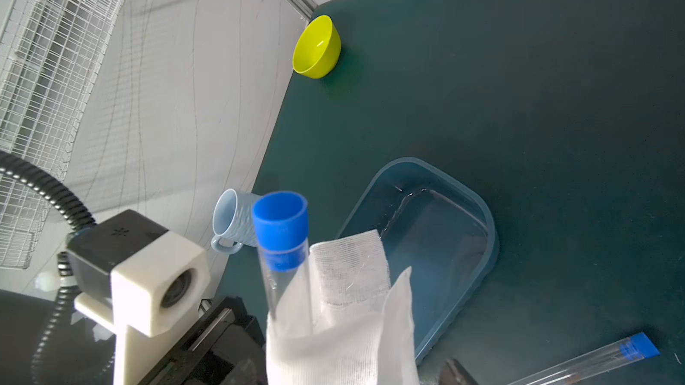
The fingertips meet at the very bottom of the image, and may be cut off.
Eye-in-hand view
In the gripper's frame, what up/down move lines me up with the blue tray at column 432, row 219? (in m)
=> 0.081 m down
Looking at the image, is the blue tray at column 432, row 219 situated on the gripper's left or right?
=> right
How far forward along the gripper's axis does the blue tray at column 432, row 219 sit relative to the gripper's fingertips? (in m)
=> around 0.266 m
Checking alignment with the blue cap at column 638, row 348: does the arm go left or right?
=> right
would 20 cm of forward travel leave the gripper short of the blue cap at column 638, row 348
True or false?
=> false
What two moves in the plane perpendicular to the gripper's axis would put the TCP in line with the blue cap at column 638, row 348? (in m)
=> 0.232 m right and 0.101 m down
